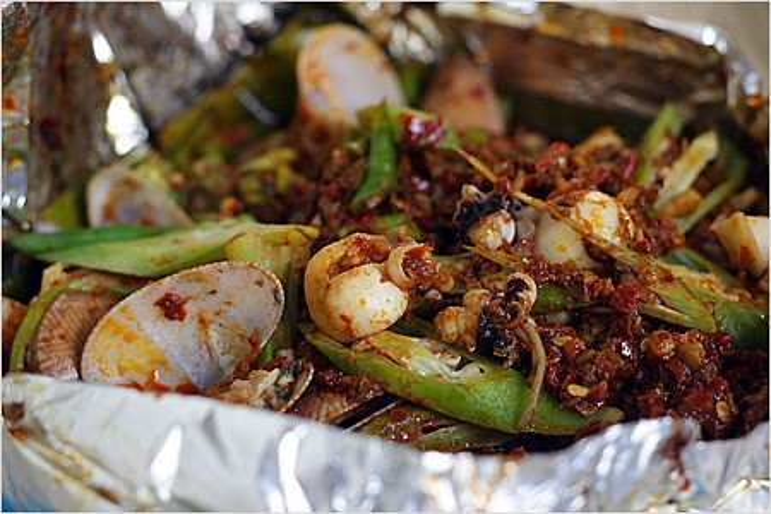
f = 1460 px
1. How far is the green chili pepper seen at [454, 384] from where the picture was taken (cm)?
26.1 centimeters
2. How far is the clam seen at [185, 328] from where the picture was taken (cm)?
28.0 centimeters
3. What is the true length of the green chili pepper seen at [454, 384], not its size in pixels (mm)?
58 millimeters
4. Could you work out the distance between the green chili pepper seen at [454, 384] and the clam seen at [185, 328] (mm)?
55 millimeters
